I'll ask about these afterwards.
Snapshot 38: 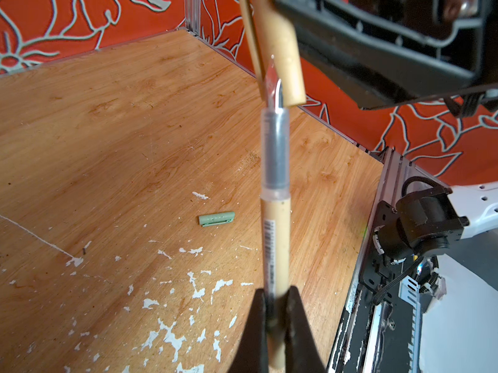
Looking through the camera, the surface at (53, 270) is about 11.5 inches away.
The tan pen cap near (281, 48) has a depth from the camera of 2.8 inches.
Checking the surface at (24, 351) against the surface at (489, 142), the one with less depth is the surface at (24, 351).
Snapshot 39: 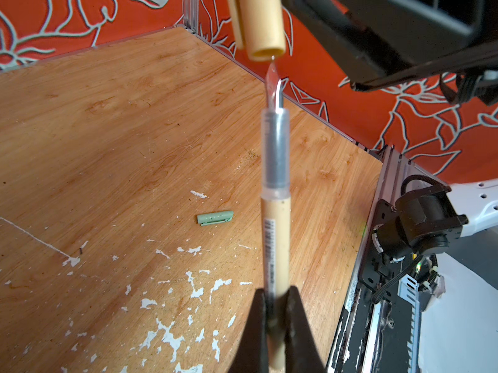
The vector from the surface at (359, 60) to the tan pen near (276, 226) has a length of 3.1 inches.
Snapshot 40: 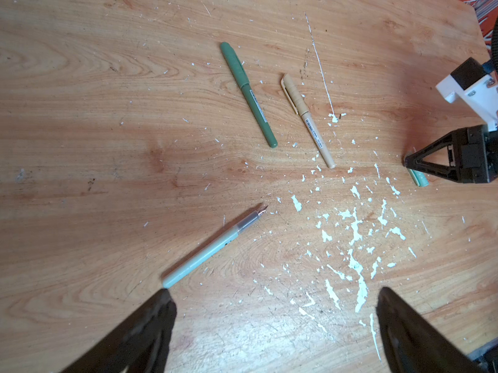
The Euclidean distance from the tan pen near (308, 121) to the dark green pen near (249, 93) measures 3.4 inches.
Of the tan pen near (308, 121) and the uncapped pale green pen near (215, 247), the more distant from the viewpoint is the tan pen.
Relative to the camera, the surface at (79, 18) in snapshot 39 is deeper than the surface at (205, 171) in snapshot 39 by 3.5 inches.
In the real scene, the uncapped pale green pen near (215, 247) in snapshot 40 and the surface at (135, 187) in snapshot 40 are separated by 3.8 inches, point to point.
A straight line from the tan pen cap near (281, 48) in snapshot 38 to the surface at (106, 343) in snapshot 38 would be 13.1 inches long.
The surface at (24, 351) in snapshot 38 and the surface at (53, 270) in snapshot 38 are 3.0 inches apart.
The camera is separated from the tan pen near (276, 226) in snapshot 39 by 3.1 inches.
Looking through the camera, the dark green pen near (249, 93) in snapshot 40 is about 10.3 inches away.
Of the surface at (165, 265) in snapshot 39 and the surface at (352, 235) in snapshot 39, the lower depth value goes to the surface at (165, 265) in snapshot 39.
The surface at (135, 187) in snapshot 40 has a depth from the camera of 8.8 inches.
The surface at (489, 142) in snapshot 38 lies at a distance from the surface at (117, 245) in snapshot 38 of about 30.9 inches.
